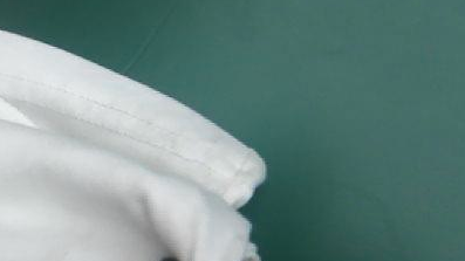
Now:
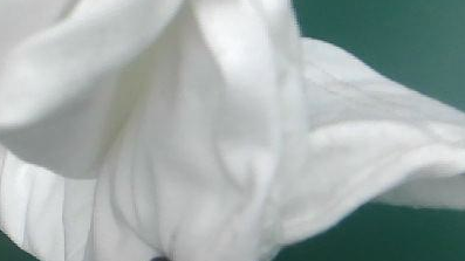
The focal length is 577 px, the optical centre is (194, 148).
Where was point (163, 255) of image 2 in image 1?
moved
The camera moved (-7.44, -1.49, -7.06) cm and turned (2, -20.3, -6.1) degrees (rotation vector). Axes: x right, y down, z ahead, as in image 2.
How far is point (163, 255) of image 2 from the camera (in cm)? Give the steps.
In image 1: it moved, so can't triangulate
Estimated depth ≈ 11.7 cm
